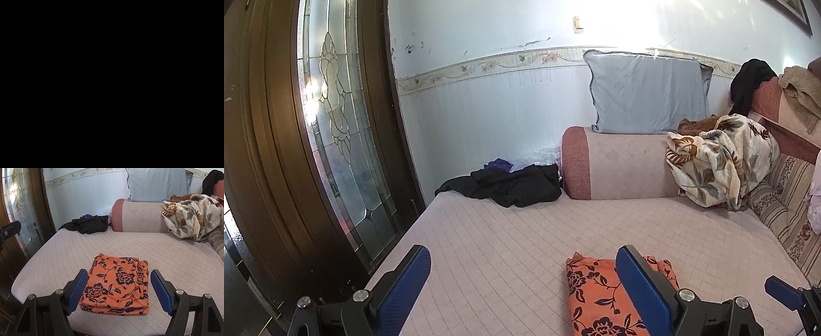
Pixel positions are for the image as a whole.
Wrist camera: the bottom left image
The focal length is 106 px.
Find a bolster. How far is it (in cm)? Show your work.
Pixel: (138, 215)
Edges: (111, 215), (162, 216)
Span in the image = √((162 - 111)² + (216 - 215)²) = 51 px
True span ≈ 41.4 cm
Depth = focal length × true span / span in the image = 106 × 41.4 / 51 = 86.0 cm
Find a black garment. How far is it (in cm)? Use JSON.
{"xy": [88, 224], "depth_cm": 80.1}
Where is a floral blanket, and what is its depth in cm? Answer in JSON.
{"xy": [193, 216], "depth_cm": 53.9}
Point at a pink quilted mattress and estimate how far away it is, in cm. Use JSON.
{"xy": [176, 258], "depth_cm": 50.7}
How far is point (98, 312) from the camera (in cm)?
28.4
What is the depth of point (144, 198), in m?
0.854
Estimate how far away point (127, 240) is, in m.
0.707
